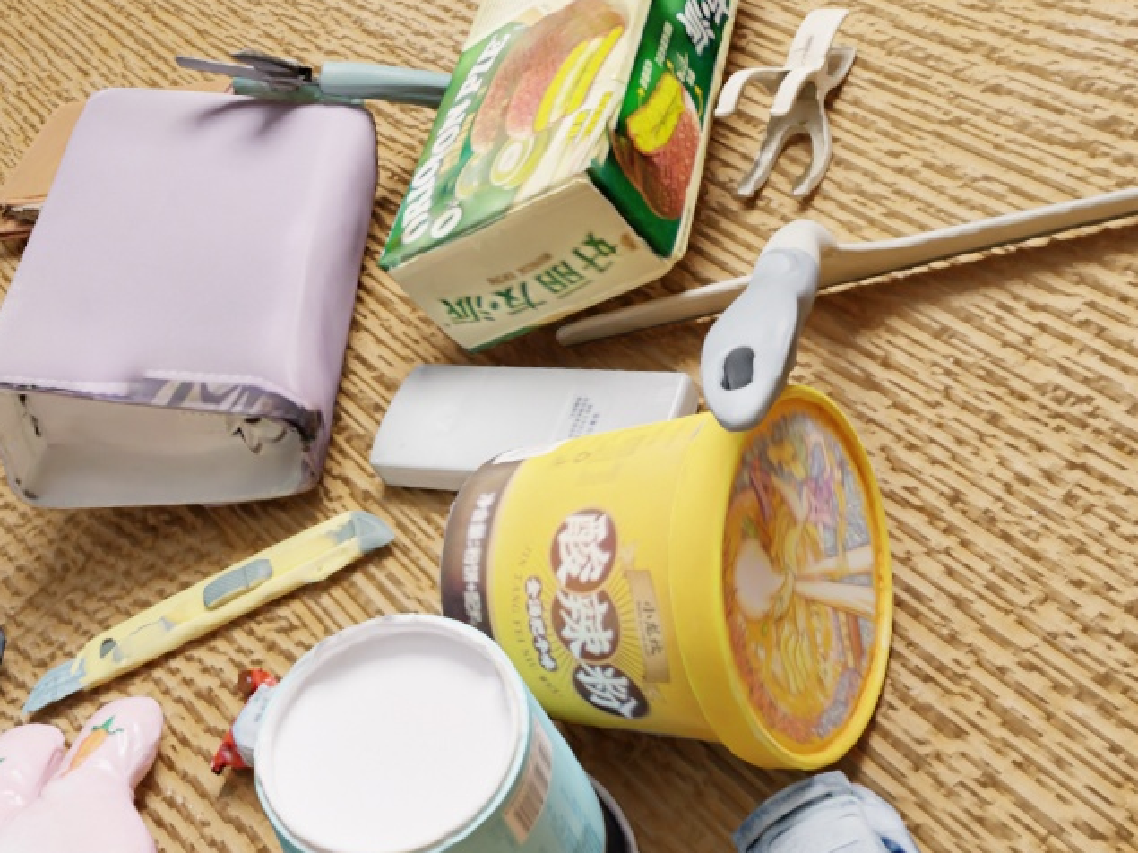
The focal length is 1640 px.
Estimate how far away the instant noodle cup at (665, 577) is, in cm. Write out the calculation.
Opposite edges: (439, 577), (891, 577)
Physical span parallel to the image plane ≈ 14.8 cm
Span in the image = 891 - 439 = 452 px
Depth = focal length · physical span / span in the image = 1640 · 14.8 / 452 = 53.7 cm
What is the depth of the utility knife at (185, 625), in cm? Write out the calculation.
Opposite edges: (28, 696), (386, 522)
Physical span parallel to the image plane ≈ 16.6 cm
Span in the image = √((386 - 28)² + (696 - 522)²) = 398 px
Depth = focal length · physical span / span in the image = 1640 · 16.6 / 398 = 68.4 cm
